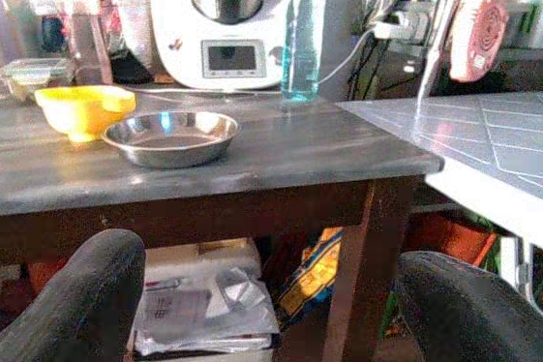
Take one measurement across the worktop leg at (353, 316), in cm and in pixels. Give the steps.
Actual span ≈ 8.0 cm
Opposite edges: (330, 311), (380, 323)
Span in the image = sqrt((380 - 330)^2 + (323 - 311)^2) = 51 px
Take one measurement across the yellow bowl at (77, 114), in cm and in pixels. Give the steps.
Actual span ≈ 11.1 cm
Opposite edges: (44, 116), (130, 111)
Span in the image = sqrt((130 - 44)^2 + (116 - 111)^2) = 86 px
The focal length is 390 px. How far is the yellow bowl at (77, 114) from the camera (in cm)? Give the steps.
Distance from the camera = focal length * actual span / span in the image = 390 * 11.1 / 86 = 50.3 cm
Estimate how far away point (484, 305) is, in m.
0.071
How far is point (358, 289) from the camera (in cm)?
57.7
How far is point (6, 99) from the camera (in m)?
0.764
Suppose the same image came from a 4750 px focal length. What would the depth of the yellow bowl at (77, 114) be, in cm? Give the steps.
Distance from the camera = focal length * actual span / span in the image = 4750 * 11.1 / 86 = 613.1 cm
